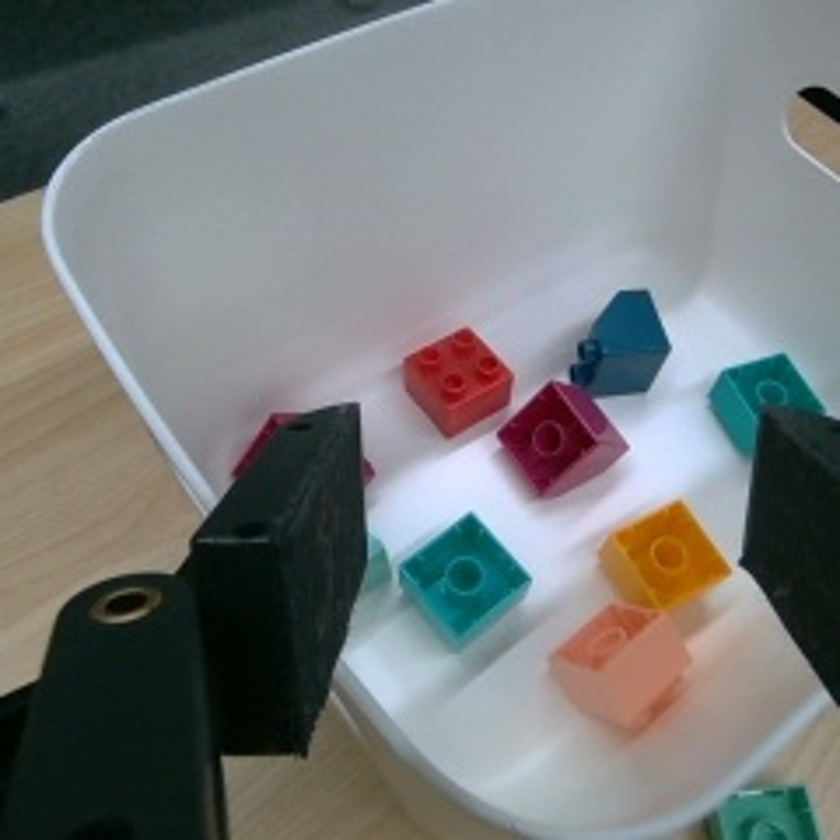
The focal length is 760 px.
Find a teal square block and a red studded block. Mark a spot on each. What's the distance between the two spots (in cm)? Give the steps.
Teal square block: pixel (757, 383), depth ~ 31.0 cm
Red studded block: pixel (460, 376), depth ~ 28.8 cm
Offset in the image plane ~ 12.1 cm
Depth offset = 31.0 - 28.8 = 2.2 cm
Straight-line distance = sqrt(offset in the image plane**2 + depth offset**2) = sqrt(12.1**2 + 2.2**2) = 12.3 cm
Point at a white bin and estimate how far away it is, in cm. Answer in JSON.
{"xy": [505, 159], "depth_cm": 27.0}
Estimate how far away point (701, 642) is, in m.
0.265
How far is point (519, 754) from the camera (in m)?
0.242
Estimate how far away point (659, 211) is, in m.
0.342
